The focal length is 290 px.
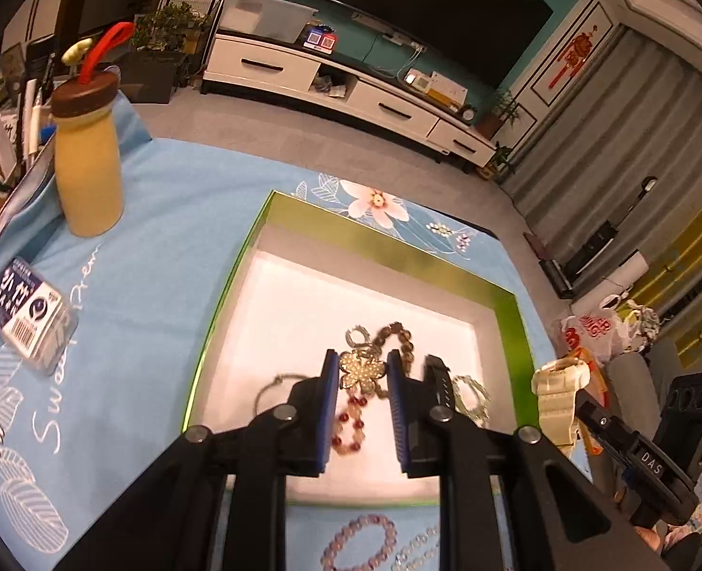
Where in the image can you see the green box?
(506, 315)

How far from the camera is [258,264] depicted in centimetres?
25.5

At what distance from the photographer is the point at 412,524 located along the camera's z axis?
0.570 feet

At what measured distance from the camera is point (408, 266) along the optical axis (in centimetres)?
26.7

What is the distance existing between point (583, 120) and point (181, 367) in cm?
286.5

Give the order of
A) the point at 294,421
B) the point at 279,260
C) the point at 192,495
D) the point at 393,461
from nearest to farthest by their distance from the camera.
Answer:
the point at 192,495 < the point at 294,421 < the point at 393,461 < the point at 279,260

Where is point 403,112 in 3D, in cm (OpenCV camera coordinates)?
(31.5, -105.9, 154.4)

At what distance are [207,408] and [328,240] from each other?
0.167 meters

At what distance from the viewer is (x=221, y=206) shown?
278 mm

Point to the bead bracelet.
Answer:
(359, 546)

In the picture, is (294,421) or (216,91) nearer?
(294,421)

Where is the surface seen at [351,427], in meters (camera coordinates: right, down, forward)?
(0.000, 0.109, 0.206)

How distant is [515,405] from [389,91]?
5.637 feet

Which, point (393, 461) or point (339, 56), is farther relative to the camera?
point (339, 56)

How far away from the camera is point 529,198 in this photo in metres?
2.153

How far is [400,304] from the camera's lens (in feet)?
0.994

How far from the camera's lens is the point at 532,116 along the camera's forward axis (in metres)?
1.857

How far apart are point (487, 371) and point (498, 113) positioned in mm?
2316

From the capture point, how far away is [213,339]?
0.143 m
